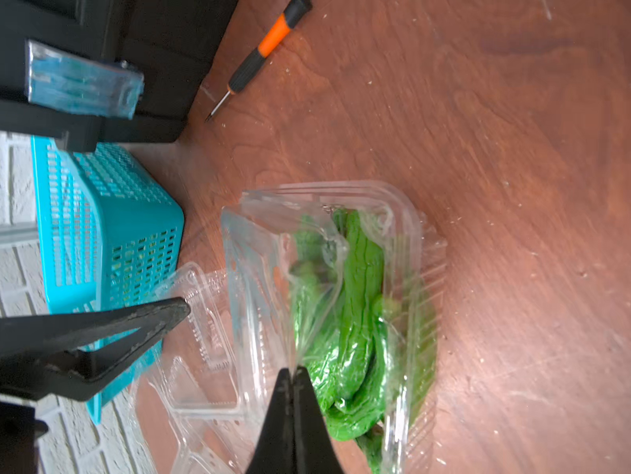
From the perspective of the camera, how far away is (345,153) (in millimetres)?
192

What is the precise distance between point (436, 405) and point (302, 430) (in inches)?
6.14

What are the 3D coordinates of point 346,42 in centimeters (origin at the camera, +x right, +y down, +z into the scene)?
(2.0, -12.2, 17.9)

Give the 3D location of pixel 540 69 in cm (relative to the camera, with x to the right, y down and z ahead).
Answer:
(10.5, -7.3, 13.1)

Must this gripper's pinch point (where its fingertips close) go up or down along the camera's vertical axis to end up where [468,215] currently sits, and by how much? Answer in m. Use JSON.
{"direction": "up", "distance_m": 0.061}

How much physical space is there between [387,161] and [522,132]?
68mm

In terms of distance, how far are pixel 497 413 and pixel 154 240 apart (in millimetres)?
332

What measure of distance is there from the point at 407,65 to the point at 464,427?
0.698 ft

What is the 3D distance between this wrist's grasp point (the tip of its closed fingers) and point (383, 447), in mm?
105

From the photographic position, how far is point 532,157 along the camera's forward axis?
138 millimetres

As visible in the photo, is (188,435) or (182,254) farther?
(188,435)

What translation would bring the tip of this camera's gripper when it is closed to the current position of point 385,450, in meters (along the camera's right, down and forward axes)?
(0.046, 0.068, 0.065)

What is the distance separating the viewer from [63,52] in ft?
0.55

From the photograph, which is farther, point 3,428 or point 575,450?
point 575,450

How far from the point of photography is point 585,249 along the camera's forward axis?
0.436 feet

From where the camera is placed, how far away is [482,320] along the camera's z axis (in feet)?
0.53

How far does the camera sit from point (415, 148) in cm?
16.6

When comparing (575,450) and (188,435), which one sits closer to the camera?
(575,450)

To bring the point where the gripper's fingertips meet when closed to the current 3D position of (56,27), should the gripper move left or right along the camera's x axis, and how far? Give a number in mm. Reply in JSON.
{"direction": "left", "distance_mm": 161}

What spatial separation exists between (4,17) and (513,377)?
13.93 inches

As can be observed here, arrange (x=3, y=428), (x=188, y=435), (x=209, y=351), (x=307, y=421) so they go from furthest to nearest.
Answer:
(x=188, y=435)
(x=209, y=351)
(x=3, y=428)
(x=307, y=421)

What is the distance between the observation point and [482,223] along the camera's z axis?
153 mm

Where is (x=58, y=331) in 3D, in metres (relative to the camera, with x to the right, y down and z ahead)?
(-0.122, 0.042, 0.119)

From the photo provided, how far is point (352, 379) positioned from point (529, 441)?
105 mm

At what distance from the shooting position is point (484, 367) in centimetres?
16.5

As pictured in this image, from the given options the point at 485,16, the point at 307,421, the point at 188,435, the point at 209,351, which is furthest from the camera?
the point at 188,435

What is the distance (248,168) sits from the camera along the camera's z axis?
0.25 m
